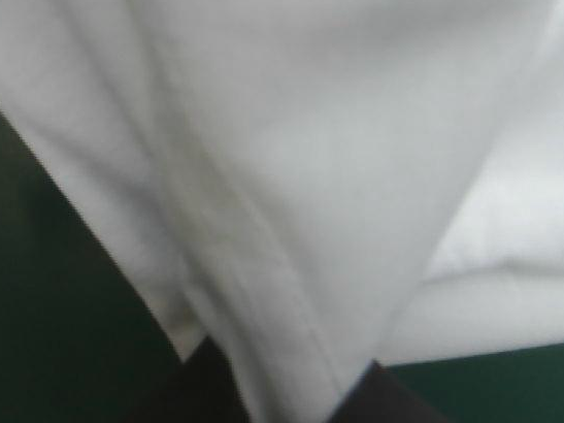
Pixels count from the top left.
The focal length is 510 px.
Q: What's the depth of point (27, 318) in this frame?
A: 4.6 inches from the camera.
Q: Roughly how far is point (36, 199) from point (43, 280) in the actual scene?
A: Best guess: 0.8 inches.
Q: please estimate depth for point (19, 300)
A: Approximately 4.5 inches.
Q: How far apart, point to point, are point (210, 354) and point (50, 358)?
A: ~2.2 inches
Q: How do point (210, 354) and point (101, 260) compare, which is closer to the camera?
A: Point (210, 354), it seems.
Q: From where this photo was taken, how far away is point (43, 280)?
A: Estimated at 4.4 inches.
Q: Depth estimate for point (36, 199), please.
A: Looks like 4.1 inches.
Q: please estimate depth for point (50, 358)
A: About 4.8 inches from the camera.
